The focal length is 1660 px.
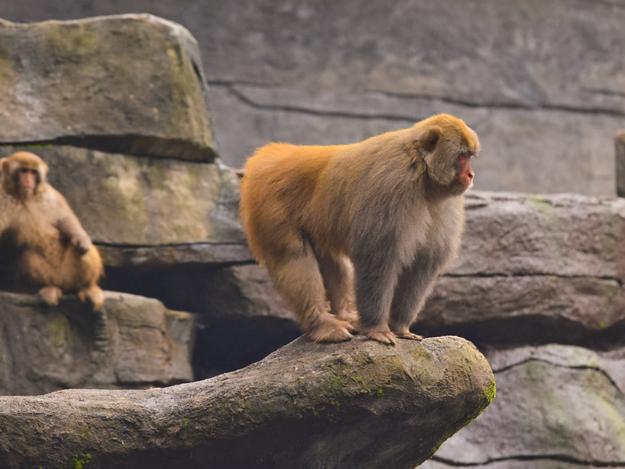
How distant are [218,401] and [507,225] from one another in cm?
758

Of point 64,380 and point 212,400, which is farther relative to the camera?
point 64,380

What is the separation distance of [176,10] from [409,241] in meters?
16.0

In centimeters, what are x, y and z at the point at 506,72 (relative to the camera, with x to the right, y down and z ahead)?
(326, -272, 2790)

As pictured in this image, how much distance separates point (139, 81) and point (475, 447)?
4.83m

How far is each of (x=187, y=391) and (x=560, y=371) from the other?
23.7 feet

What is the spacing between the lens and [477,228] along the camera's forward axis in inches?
637

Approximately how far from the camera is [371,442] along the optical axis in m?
9.47

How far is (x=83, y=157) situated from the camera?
16.0 metres

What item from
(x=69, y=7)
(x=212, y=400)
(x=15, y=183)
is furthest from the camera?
(x=69, y=7)

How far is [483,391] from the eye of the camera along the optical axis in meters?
9.72

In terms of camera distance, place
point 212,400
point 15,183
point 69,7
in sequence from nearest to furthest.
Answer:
1. point 212,400
2. point 15,183
3. point 69,7

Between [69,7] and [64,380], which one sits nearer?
[64,380]

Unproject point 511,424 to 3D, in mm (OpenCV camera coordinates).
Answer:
(1885, 1803, 15683)

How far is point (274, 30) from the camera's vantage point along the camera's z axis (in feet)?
85.2

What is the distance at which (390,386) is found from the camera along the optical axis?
9.07 m

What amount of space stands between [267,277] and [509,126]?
12170mm

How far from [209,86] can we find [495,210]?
32.7ft

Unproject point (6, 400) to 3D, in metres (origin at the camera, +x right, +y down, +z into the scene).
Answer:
(-1.63, 0.89, 8.84)

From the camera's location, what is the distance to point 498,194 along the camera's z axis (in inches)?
650

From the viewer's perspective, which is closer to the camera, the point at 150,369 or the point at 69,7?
the point at 150,369

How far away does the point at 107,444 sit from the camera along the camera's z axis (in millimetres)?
8891

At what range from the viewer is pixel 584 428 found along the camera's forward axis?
15374 mm
